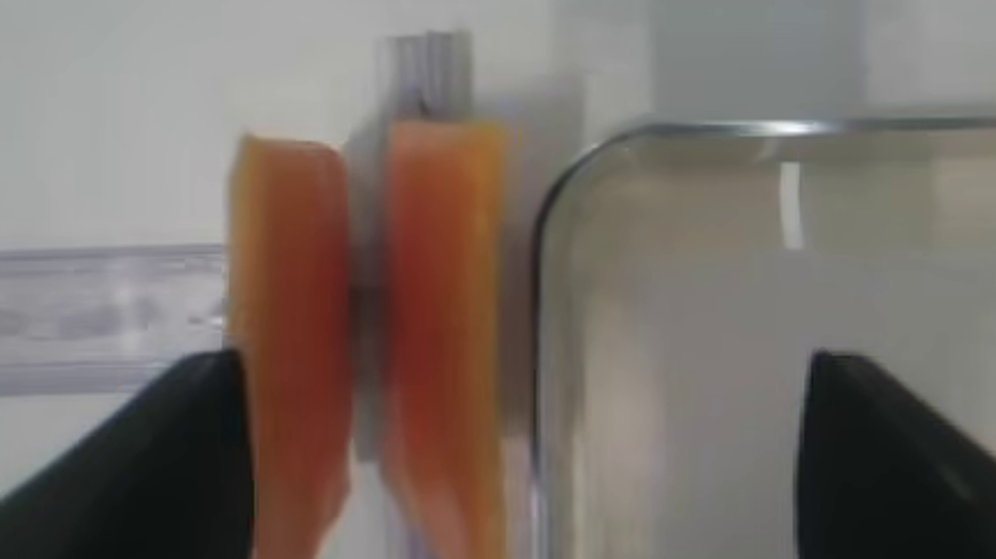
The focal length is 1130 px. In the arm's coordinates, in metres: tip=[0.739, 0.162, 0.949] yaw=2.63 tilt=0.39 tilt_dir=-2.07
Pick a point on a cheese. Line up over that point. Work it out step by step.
Cheese: at (444, 347)
Going straight down, the gripper lands at: (521, 256)
Error right in the picture ≈ -0.014 m
Error up in the picture ≈ -0.008 m
Picture right, in the arm's axes = (cos(yaw), sin(yaw)) = (cos(2.63), sin(2.63)) = (-0.872, 0.490)
Picture up, in the arm's axes = (-sin(yaw), cos(yaw)) = (-0.490, -0.872)
Move = error right * picture right + error up * picture up = -0.014 * (-0.872, 0.490) + (-0.008) * (-0.490, -0.872) = (0.016, 0.000) m
New position = tip + move = (0.739, 0.162) + (0.016, 0.000) = (0.755, 0.162) m
Length of the move = sqrt(0.016^2 + 0.000^2) = 0.016 m
Lined up before moving (within 0.02 m)? 0.016 < 0.02, so yes
